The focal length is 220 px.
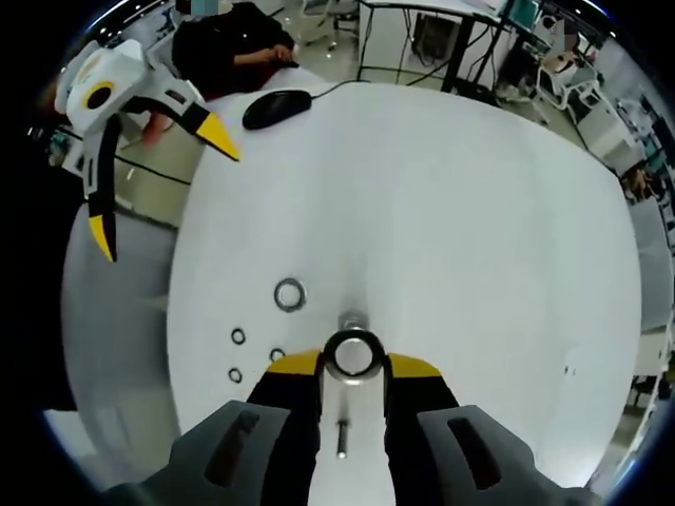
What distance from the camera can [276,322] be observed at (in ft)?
0.715

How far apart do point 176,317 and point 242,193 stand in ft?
0.605

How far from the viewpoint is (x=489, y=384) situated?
0.625 ft

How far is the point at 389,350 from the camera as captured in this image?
0.681 ft

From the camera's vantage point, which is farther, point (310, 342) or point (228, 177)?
point (228, 177)

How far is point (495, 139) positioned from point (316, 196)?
0.986ft

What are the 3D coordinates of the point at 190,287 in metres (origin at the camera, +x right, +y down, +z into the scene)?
(-0.193, 0.037, 0.229)

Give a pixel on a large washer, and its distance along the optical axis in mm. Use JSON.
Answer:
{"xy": [330, 355], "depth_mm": 124}

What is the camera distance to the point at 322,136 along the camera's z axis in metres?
0.268

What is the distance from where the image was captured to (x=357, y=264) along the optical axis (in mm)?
229

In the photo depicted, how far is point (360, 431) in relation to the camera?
0.187 metres

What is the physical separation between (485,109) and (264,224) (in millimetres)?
422

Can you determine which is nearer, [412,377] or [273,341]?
[412,377]

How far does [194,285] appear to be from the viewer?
0.230m

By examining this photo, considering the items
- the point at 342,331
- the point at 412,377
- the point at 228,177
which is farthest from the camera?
the point at 228,177

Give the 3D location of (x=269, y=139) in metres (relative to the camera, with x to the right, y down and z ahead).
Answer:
(-0.107, -0.167, 0.272)

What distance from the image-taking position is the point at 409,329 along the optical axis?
8.33 inches

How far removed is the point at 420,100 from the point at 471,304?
1.029 feet
